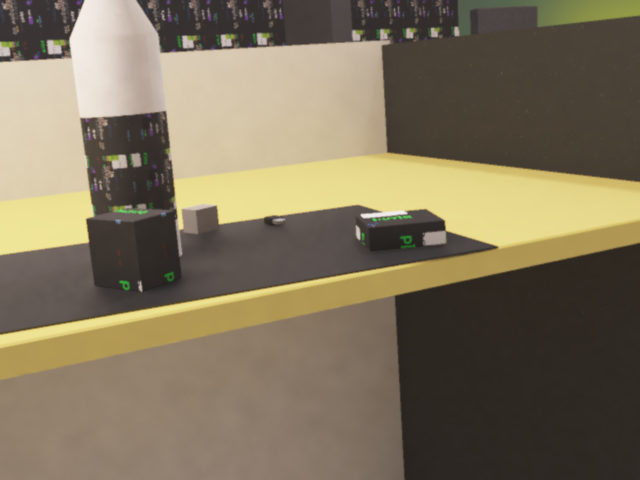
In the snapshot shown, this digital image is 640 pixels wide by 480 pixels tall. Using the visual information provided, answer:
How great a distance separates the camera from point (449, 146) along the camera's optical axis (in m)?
1.53

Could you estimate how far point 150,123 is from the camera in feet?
2.65

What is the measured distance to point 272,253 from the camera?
0.84 meters

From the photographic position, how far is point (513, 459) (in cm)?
150.4

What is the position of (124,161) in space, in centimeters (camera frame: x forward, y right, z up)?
(80.2, -19.6, 7.9)

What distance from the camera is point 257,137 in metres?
1.60

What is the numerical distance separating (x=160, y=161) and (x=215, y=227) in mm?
189

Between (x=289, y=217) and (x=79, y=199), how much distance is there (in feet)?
1.62

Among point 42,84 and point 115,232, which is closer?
point 115,232

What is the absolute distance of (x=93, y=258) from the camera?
75.2 centimetres

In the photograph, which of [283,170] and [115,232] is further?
[283,170]

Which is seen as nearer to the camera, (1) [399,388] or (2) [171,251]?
(2) [171,251]

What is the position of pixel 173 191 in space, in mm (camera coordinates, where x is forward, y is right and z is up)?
(848, -155, 51)

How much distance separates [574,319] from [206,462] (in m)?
0.82

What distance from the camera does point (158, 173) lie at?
82.2 centimetres

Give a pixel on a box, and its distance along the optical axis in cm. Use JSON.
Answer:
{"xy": [134, 248], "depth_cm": 71.8}

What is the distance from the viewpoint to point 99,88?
788 millimetres

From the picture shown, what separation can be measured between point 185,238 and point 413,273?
0.31 m
